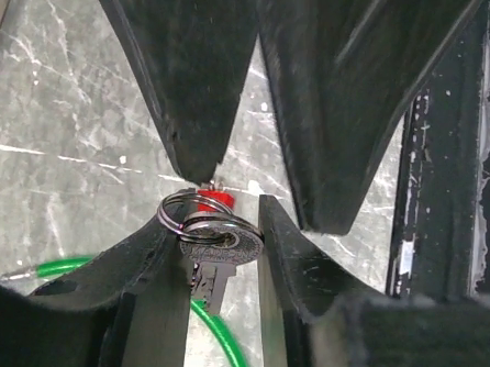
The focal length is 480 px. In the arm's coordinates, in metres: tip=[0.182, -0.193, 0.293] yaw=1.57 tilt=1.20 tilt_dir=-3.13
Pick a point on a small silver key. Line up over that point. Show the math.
Small silver key: pixel (220, 257)
Going straight down, the gripper lands at: (252, 267)
Offset right in the picture ~ -0.001 m
Offset up in the picture ~ -0.018 m (measured parallel to the ground, though from here the point appears above the landing spot)
Picture right, in the arm's axes = (cos(yaw), sin(yaw)) = (cos(1.57), sin(1.57)) = (0.001, 1.000)
Picture up, in the arm's axes = (-sin(yaw), cos(yaw)) = (-1.000, 0.001)
Move = offset right * picture right + offset up * picture up = -0.001 * (0.001, 1.000) + (-0.018) * (-1.000, 0.001) = (0.018, -0.001) m
Target = tip + move = (0.182, -0.193) + (0.018, -0.001) = (0.200, -0.194) m
Length of the move = sqrt(0.018**2 + (-0.001)**2) = 0.018 m
Lined up before moving (within 0.02 m)? 0.018 < 0.02, so yes
